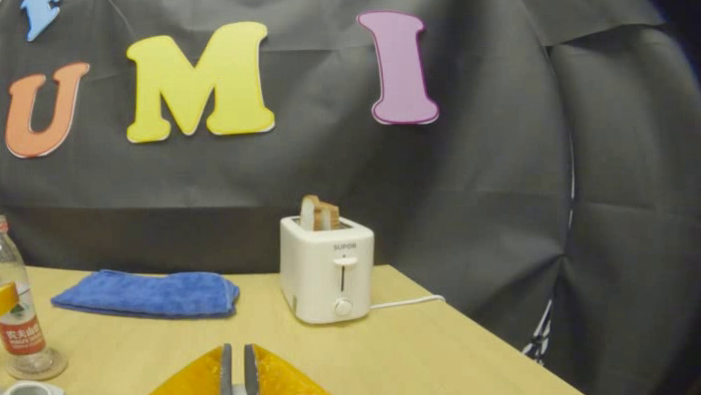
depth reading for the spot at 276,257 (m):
0.742
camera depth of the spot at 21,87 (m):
0.583
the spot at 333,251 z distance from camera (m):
0.489
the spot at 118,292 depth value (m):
0.495
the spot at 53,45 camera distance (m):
0.608
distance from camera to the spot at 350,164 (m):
0.727
